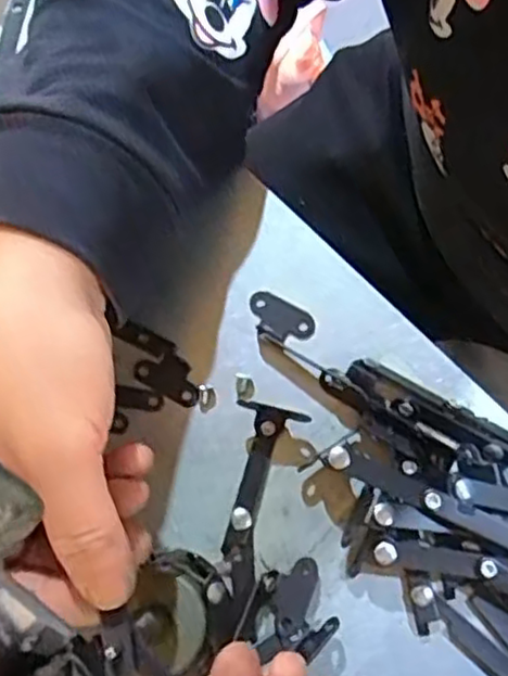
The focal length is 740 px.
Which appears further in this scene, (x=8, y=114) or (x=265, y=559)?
(x=265, y=559)

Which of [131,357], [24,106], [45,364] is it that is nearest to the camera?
[45,364]

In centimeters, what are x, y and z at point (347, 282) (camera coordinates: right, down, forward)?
(4.0, -2.3, 30.9)

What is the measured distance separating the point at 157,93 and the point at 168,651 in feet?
0.671

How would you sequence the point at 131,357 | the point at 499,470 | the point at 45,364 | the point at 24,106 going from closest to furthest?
1. the point at 45,364
2. the point at 24,106
3. the point at 499,470
4. the point at 131,357

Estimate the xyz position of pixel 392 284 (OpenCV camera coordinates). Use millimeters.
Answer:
(100, -39, 528)

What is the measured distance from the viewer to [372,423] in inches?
11.37

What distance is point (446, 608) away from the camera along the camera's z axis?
277mm

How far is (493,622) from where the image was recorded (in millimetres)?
277

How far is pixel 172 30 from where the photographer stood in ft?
0.881

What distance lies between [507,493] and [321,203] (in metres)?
0.284

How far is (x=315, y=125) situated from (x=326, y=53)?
0.235 ft

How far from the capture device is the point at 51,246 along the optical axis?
23.1 cm

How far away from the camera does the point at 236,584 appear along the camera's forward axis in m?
0.288

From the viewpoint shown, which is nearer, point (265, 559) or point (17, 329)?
point (17, 329)

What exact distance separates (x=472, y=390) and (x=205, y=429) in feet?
0.360

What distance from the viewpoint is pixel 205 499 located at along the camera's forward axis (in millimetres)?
298

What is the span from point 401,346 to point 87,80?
0.518 ft

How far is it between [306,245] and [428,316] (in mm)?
245

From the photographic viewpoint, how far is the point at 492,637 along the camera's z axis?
0.898 feet

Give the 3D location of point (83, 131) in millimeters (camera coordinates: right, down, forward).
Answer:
(-57, -68, 244)

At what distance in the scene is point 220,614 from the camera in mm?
284

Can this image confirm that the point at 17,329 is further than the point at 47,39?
No
